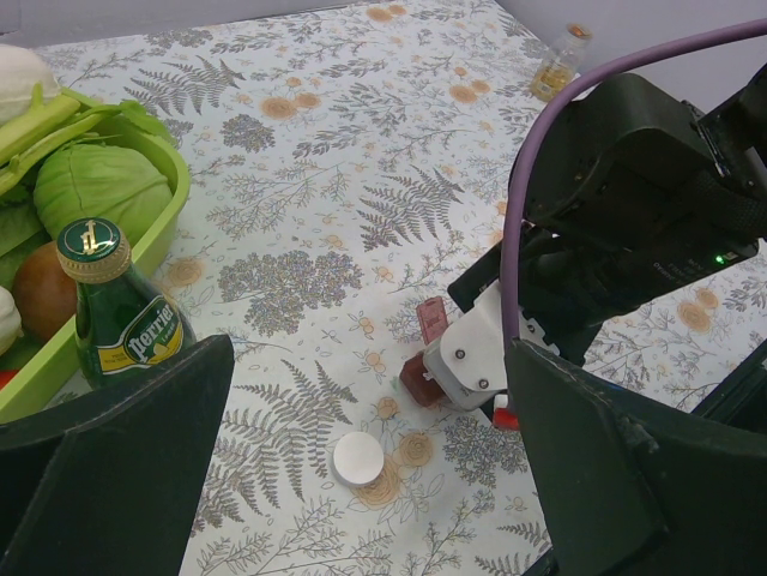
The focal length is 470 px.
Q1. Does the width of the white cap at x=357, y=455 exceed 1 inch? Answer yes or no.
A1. yes

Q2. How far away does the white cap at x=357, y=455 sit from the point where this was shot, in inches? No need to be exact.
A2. 14 inches

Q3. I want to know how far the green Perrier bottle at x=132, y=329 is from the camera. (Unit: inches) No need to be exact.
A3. 10 inches

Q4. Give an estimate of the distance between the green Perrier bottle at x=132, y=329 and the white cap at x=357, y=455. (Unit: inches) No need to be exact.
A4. 7 inches

